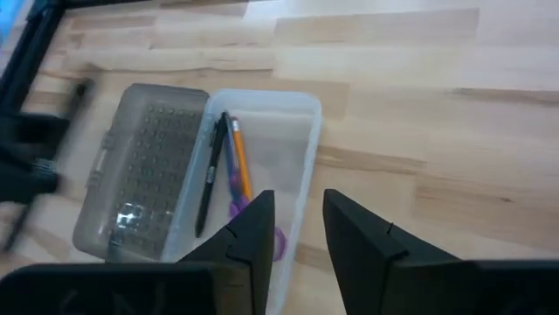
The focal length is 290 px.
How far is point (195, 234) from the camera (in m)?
0.326
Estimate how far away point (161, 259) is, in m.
0.337
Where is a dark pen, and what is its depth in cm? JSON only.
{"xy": [222, 123], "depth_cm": 34.7}
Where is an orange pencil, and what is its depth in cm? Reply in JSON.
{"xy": [243, 167], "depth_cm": 32.2}
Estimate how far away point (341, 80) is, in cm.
31.4
